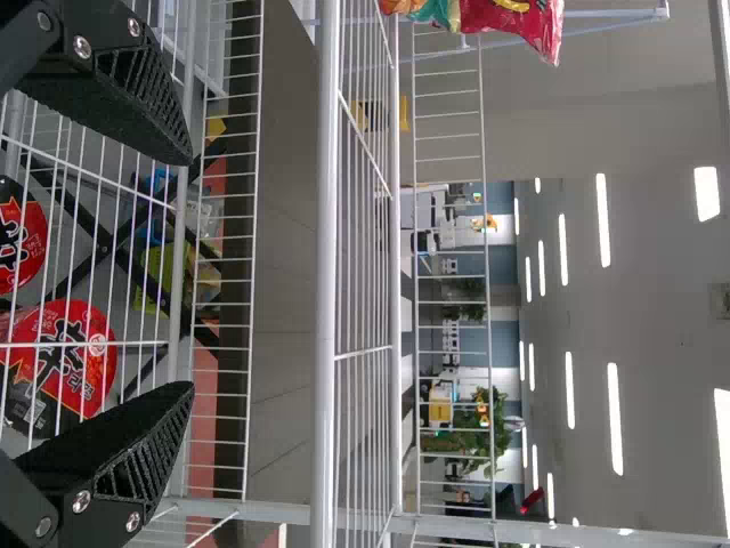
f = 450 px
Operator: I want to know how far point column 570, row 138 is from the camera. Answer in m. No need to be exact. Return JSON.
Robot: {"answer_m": 1.72}
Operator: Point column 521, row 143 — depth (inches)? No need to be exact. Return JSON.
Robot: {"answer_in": 69}
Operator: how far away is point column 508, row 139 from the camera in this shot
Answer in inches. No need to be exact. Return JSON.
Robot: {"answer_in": 68}
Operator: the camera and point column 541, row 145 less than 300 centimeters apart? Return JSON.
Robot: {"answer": true}
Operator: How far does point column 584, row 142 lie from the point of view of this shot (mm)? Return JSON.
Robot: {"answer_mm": 1753}
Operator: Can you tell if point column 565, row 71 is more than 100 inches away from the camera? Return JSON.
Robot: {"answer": false}
